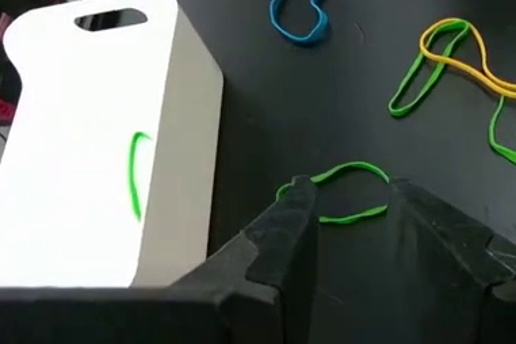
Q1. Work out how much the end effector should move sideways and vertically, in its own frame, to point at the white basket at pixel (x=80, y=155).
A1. Shift 0.187 metres left and 0.082 metres down.

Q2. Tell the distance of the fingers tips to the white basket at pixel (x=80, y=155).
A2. 0.288 metres in a straight line.

